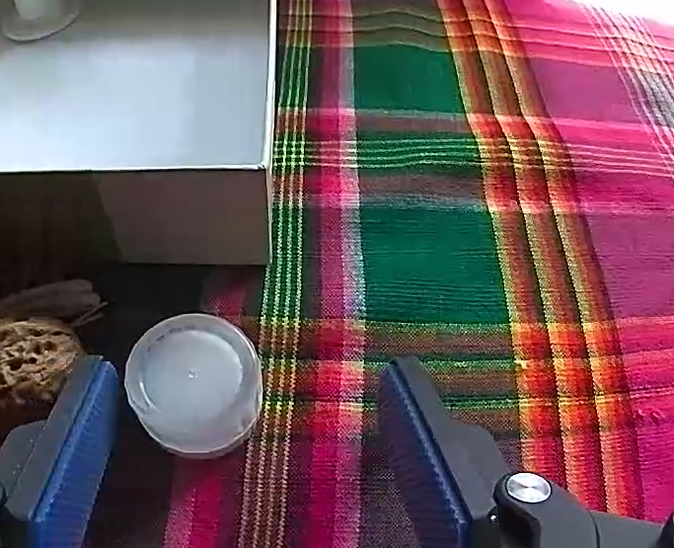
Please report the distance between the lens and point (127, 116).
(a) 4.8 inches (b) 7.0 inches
(b) 7.0 inches

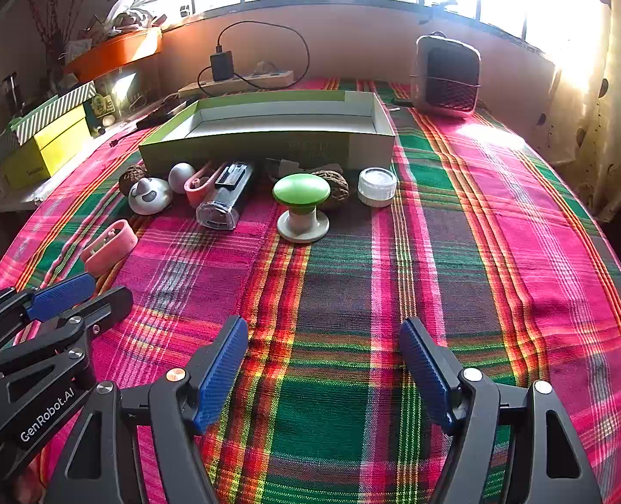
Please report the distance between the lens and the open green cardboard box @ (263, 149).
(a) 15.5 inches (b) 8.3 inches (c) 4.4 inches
(b) 8.3 inches

